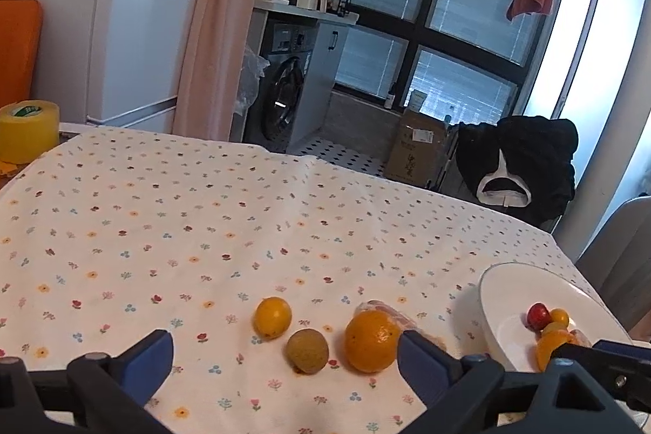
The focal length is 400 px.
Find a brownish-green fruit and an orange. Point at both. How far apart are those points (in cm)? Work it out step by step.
Brownish-green fruit: pixel (307, 351), depth ~ 23.5 cm
Orange: pixel (370, 333), depth ~ 24.1 cm
Offset across the image ~ 4.0 cm
Depth offset = 24.1 - 23.5 = 0.6 cm
Distance = sqrt(offset across the image**2 + depth offset**2) = sqrt(4.0**2 + 0.6**2) = 4.0 cm
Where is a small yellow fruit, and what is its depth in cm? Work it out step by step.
Location: (271, 319)
Opposite edges: (257, 332), (286, 302)
Apparent size = sqrt((286 - 257)**2 + (332 - 302)**2) = 42 px
Actual size ~ 2.7 cm
Depth = focal length * actual size / apparent size = 400 * 2.7 / 42 = 25.7 cm
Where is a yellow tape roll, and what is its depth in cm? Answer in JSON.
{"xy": [25, 127], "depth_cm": 35.0}
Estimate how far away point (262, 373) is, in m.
0.233
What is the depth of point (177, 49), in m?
1.016
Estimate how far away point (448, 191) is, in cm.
126.3
